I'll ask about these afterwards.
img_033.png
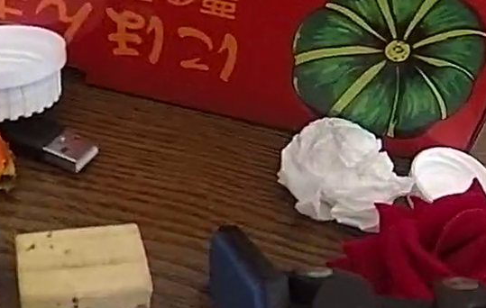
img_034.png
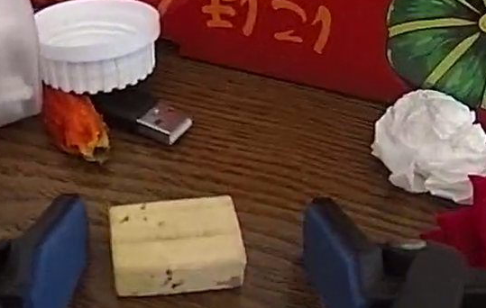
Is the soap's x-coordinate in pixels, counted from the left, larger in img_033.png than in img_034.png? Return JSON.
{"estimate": "no"}

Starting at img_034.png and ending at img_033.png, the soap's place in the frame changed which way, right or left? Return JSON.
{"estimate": "left"}

